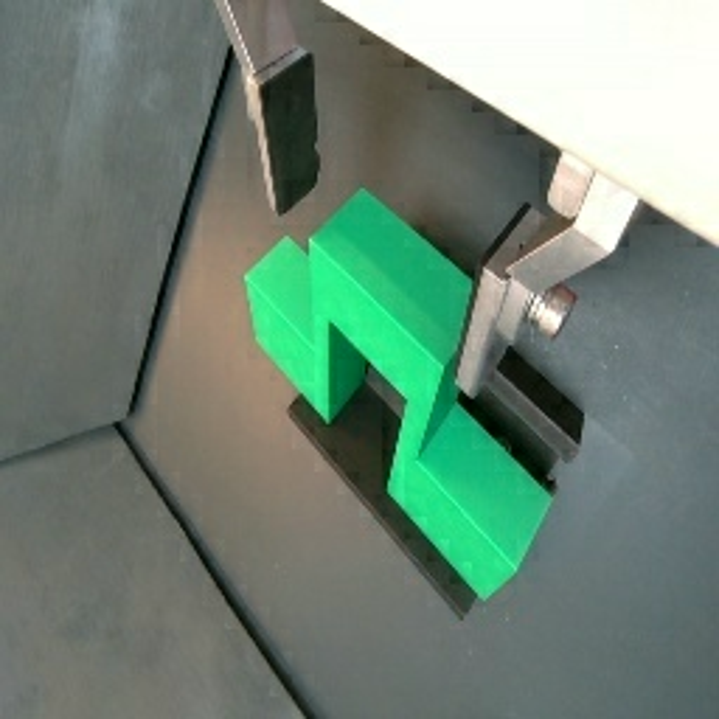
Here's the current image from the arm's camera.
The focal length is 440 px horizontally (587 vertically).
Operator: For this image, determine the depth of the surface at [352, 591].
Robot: 278 mm
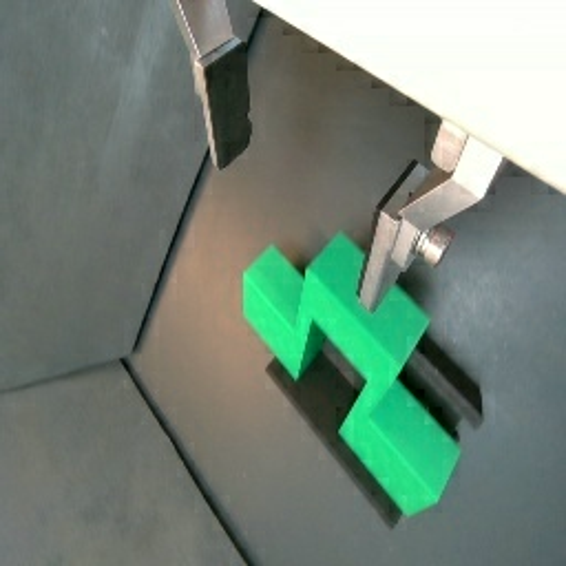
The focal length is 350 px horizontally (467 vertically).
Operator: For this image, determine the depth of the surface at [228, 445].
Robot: 337 mm
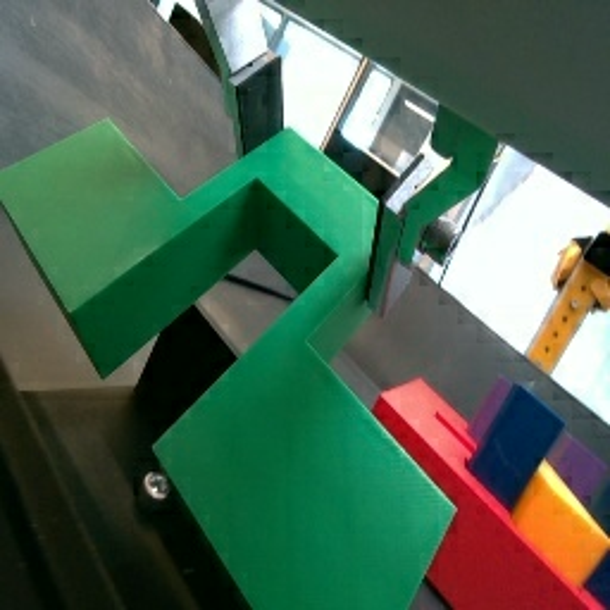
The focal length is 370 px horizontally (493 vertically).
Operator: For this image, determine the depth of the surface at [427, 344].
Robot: 533 mm
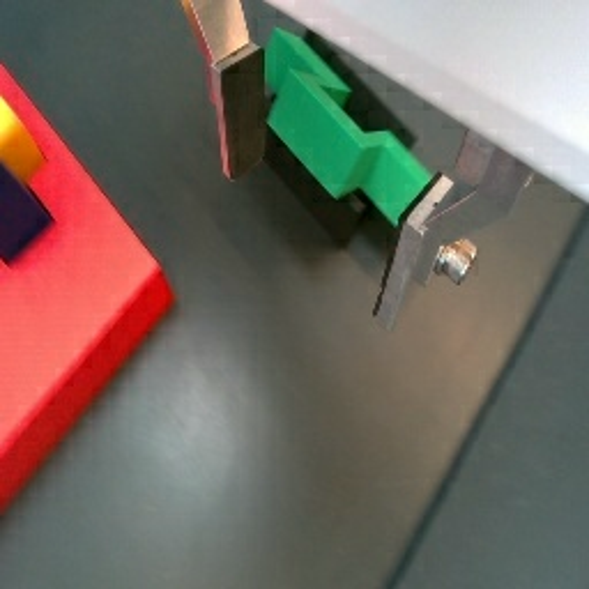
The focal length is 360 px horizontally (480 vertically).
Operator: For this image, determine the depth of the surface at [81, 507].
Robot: 237 mm
